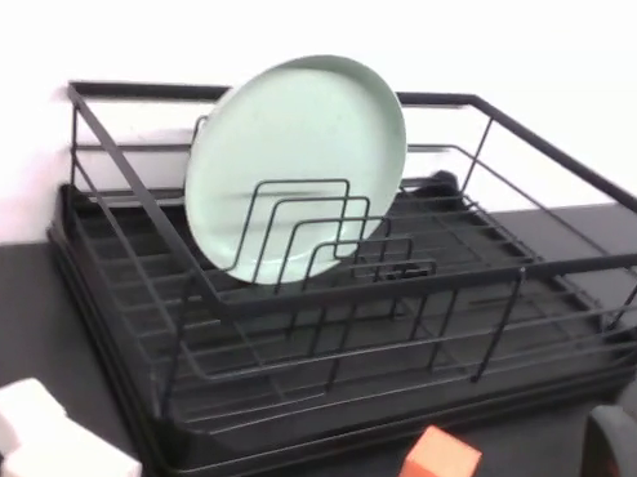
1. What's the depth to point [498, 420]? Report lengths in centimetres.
57.9
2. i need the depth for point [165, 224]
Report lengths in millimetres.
472
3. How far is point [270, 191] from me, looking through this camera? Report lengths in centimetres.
63.6
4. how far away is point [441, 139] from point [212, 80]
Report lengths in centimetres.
28.0
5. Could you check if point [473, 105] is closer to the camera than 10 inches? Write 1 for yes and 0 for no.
0
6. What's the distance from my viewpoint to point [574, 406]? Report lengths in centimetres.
61.6
